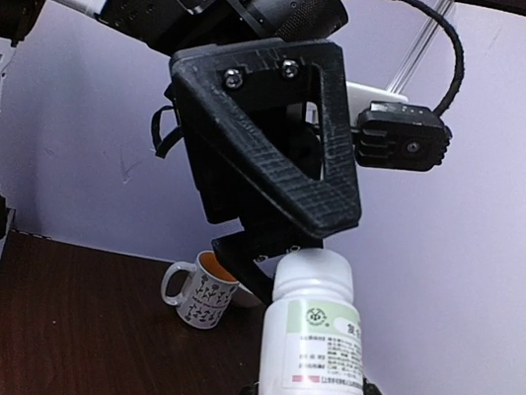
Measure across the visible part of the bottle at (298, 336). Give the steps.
Actual span ≈ 2.7 cm
Edge pixels: (263, 336), (359, 336)
Apparent span = 359 - 263 = 96 px
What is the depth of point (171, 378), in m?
0.43
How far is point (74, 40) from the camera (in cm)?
41.5
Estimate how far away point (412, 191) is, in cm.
76.2
